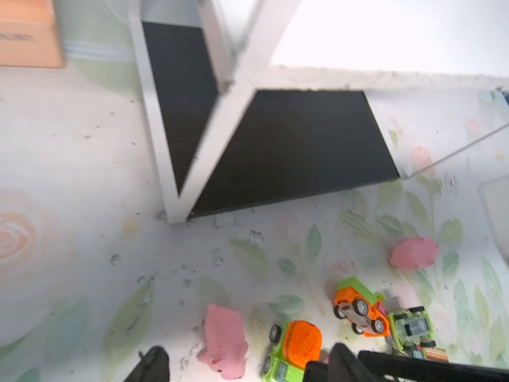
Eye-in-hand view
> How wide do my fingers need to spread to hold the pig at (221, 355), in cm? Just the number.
3.0
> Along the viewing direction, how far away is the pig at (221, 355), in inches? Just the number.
7.5
